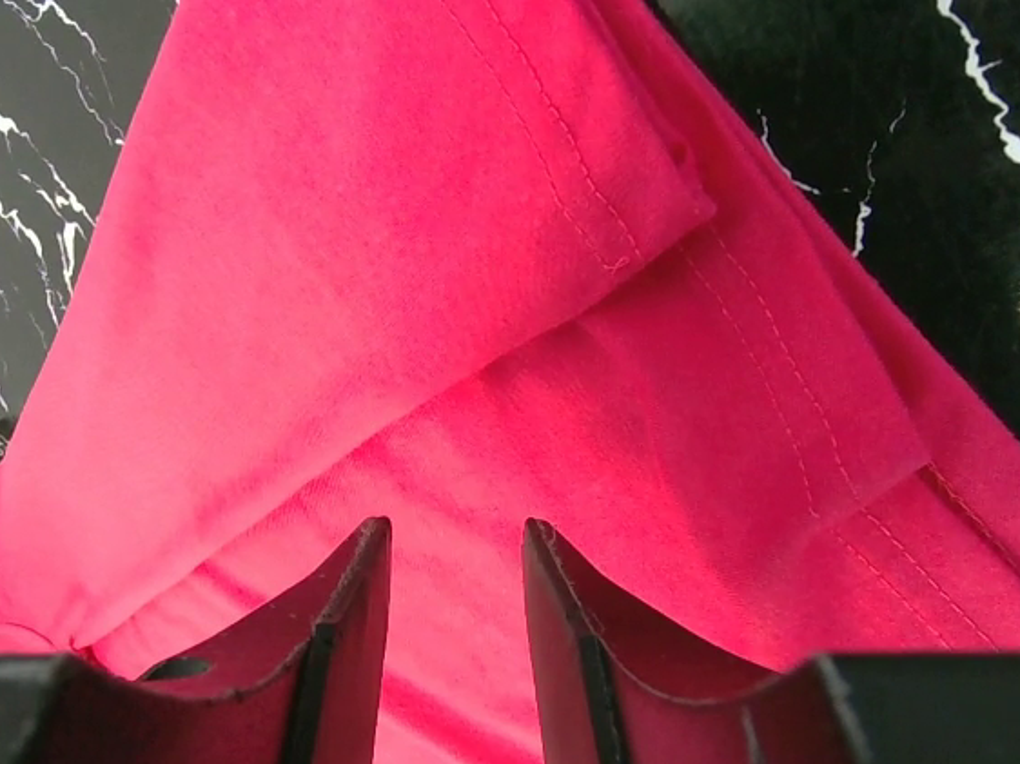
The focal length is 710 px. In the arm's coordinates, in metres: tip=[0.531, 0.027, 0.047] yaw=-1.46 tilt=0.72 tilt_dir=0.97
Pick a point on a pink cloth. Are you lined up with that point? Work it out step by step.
Pink cloth: at (452, 267)
Going straight down, the gripper lands at: (529, 476)
Offset right in the image ~ -0.015 m
Offset up in the image ~ 0.050 m
Image right, in the arm's axes = (cos(yaw), sin(yaw)) = (cos(-1.46), sin(-1.46)) = (0.111, -0.994)
Image up, in the arm's axes = (-sin(yaw), cos(yaw)) = (0.994, 0.111)
Move = offset right * image right + offset up * image up = -0.015 * (0.111, -0.994) + 0.050 * (0.994, 0.111) = (0.048, 0.020) m
New position = tip + move = (0.531, 0.027) + (0.048, 0.020) = (0.579, 0.047) m
Length of the move = sqrt(0.048**2 + 0.020**2) = 0.052 m
Lined up (within 0.02 m)? 0.052 >= 0.02, so no
